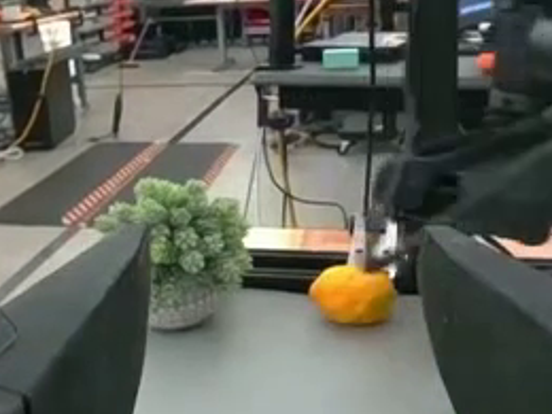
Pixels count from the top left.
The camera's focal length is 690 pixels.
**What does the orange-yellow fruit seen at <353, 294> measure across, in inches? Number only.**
2.1

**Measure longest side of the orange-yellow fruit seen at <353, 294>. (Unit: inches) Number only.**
3.1

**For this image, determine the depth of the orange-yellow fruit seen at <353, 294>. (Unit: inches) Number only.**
25.1

